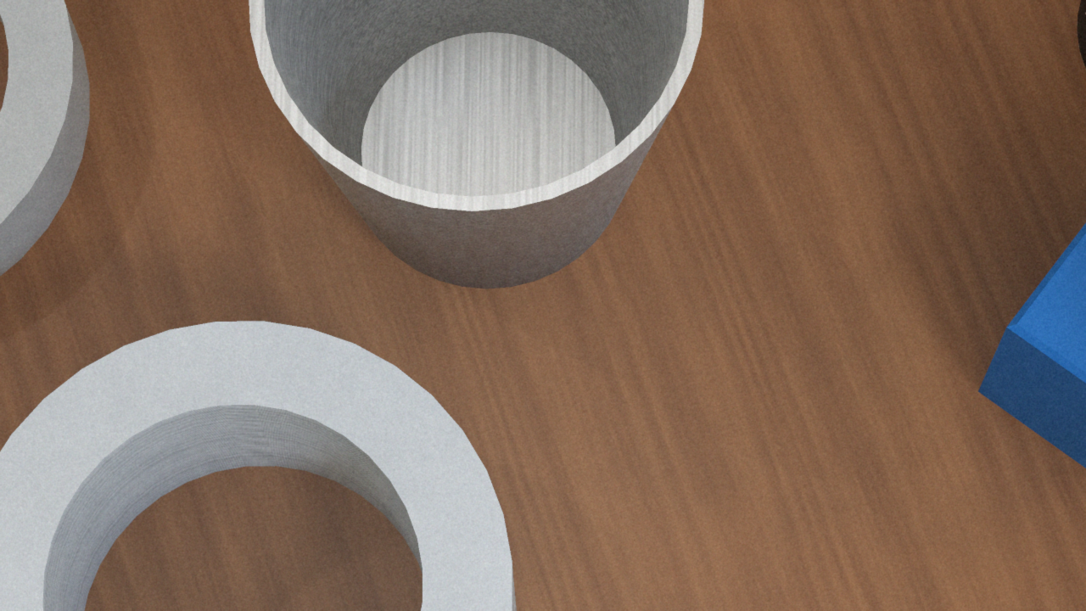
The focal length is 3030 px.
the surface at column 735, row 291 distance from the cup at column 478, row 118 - 70 mm
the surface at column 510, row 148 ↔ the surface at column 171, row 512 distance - 111 mm
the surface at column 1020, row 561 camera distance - 653 mm
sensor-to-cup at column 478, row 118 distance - 681 mm
